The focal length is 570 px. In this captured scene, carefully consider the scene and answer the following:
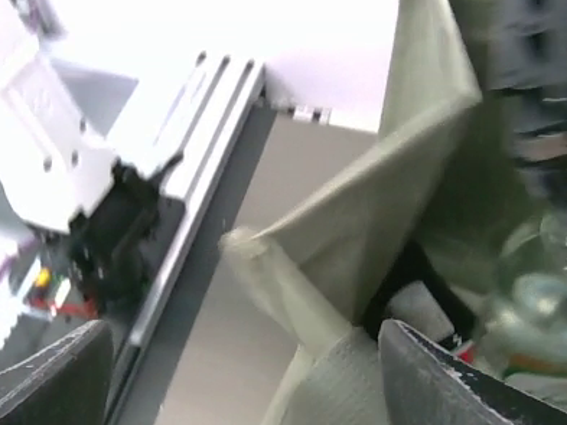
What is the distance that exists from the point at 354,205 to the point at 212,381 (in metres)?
0.294

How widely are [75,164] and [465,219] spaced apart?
28.1 centimetres

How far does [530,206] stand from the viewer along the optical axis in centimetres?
38.6

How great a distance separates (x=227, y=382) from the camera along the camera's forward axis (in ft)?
1.499

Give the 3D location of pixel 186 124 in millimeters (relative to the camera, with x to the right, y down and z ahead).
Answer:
(-106, -95, 621)

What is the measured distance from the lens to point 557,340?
22.2 centimetres

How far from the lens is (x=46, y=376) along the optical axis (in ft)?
0.321

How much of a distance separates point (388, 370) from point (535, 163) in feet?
0.225

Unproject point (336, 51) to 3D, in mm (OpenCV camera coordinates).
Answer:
(57, -175, 632)

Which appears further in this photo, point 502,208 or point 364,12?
point 364,12

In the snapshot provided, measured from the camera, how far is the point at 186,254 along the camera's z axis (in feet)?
1.760

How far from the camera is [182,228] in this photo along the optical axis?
54.1cm

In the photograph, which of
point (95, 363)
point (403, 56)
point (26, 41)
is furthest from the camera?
point (26, 41)

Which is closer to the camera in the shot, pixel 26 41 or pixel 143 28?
pixel 26 41

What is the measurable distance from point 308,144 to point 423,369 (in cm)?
50.4

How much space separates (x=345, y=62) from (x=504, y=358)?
17.94 inches

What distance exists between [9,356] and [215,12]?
0.417 metres

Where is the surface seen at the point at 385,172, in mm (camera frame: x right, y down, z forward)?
(38, -15, 215)

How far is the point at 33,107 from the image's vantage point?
0.323 m

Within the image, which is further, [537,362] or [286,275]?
[537,362]

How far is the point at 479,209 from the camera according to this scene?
413 mm

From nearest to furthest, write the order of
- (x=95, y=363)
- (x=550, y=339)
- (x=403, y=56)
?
1. (x=95, y=363)
2. (x=550, y=339)
3. (x=403, y=56)

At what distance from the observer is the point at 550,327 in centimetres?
22.1
